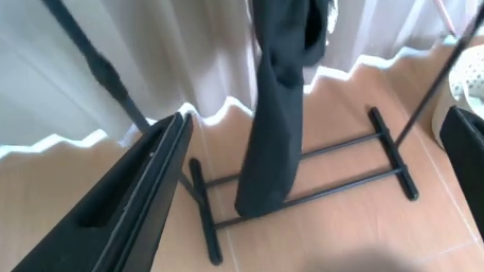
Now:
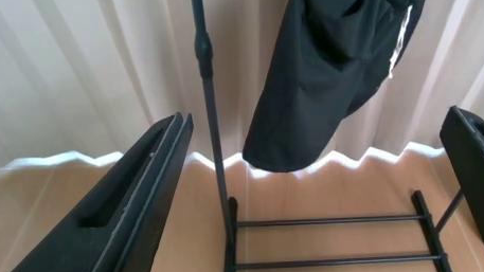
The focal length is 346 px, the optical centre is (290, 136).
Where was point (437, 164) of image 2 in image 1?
[390, 75]
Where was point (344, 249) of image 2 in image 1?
[313, 182]
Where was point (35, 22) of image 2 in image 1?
out of view
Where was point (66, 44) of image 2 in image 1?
out of view
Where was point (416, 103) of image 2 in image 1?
[361, 20]
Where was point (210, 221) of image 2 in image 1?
[177, 187]
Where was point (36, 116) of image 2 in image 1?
out of view
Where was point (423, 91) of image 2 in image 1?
[366, 7]
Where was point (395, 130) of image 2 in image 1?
[343, 47]
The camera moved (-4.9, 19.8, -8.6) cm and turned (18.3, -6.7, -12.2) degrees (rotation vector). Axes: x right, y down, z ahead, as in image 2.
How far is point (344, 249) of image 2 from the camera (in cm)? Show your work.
Same point in image 1: (313, 182)
Lens distortion: small
Without the rotation = (313, 182) rotated by (-18.3, 6.7, 12.2) degrees = (334, 314)
Parallax in y = 314 - 249 = 65 px
Pixels from centre = 314 - 136 = 178 px
Depth = (focal length · move down - pixels from centre · move ahead) / parallax = (346 · 19.8 - 178 · (-8.6)) / 65 = (6850.8 - (-1530.8)) / 65 = 8381.6 / 65 = 128.9 cm
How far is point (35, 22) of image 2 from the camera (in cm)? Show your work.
Same point in image 1: out of view, so can't triangulate
Depth ≈ 104.2 cm
